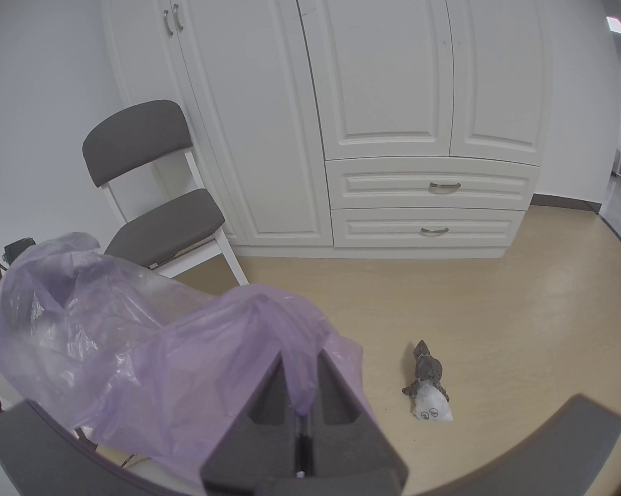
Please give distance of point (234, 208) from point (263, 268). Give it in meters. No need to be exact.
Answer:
About 0.31 meters
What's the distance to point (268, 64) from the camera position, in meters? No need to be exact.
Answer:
About 0.44 meters
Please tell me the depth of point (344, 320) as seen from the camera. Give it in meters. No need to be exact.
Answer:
About 0.66 meters
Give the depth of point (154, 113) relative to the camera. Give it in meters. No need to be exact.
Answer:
About 0.47 meters
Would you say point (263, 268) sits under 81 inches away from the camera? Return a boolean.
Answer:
True
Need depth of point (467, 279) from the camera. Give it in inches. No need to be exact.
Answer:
About 27 inches
